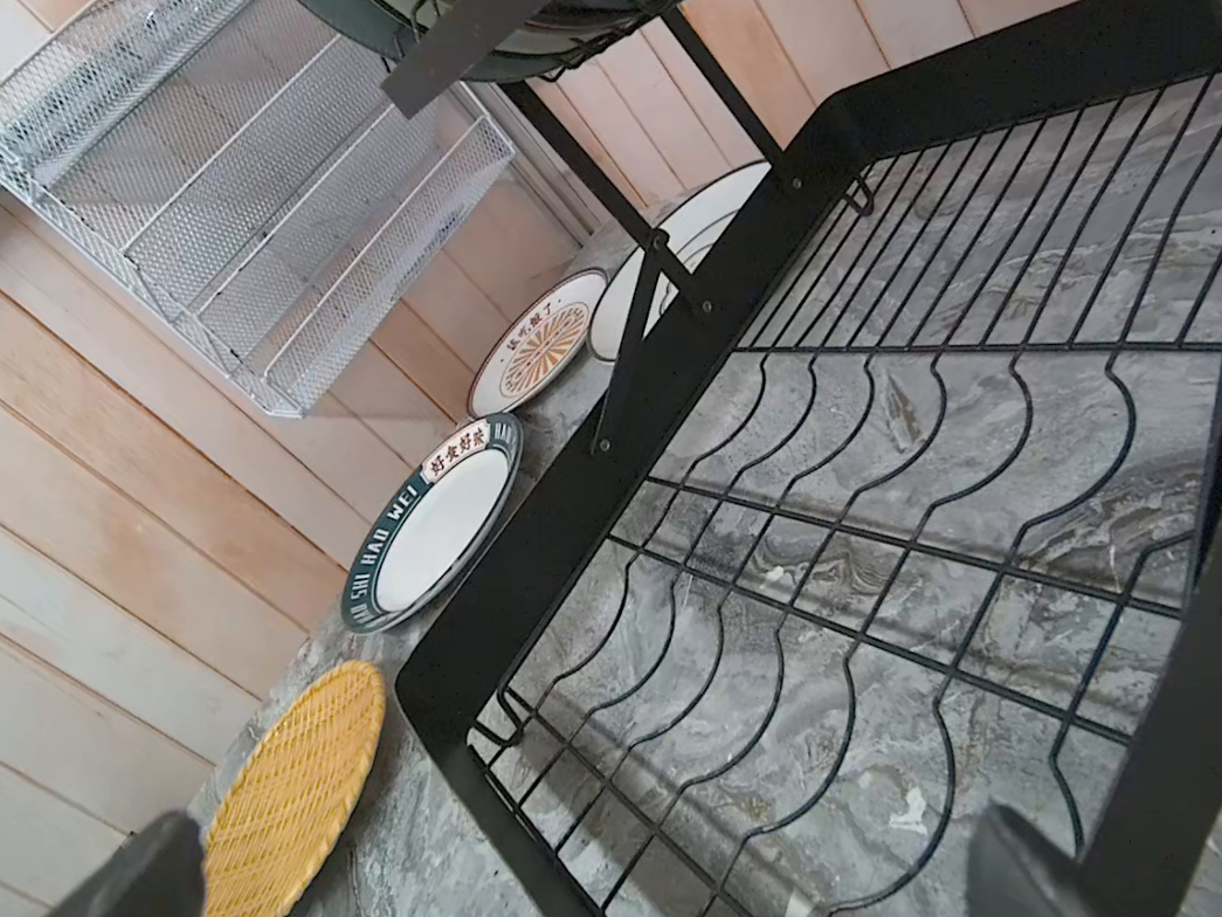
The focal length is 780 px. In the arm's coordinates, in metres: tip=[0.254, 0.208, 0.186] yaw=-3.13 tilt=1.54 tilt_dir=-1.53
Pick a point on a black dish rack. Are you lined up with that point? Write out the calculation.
Black dish rack: at (904, 567)
Spot straight below the gripper: below the image
Error right in the image ≈ 0.026 m
Error up in the image ≈ 0.181 m
Image right, in the arm's axes = (cos(yaw), sin(yaw)) = (cos(-3.13), sin(-3.13)) = (-1.000, -0.012)
Image up, in the arm's axes = (-sin(yaw), cos(yaw)) = (0.012, -1.000)
Move = error right × image right + error up × image up = 0.026 × (-1.000, -0.012) + 0.181 × (0.012, -1.000) = (-0.024, -0.181) m
New position = tip + move = (0.254, 0.208) + (-0.024, -0.181) = (0.230, 0.027) m
Length of the move = √((-0.024)² + (-0.181)²) = 0.183 m
Lined up (within 0.02 m)? 0.183 ≥ 0.02, so no
